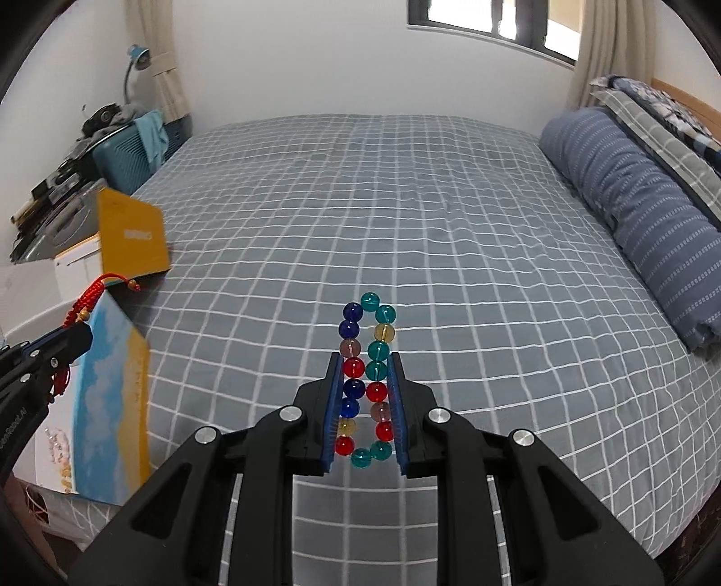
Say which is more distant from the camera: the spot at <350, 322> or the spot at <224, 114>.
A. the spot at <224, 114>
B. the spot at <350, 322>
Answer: A.
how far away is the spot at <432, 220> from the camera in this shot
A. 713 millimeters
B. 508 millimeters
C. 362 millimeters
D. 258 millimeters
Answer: B.
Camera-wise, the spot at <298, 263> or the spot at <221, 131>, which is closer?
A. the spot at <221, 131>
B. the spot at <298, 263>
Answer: B.
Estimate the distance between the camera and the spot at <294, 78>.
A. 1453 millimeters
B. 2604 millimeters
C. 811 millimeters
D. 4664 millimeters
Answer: C.
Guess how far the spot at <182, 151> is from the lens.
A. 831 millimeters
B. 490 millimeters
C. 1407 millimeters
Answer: A.
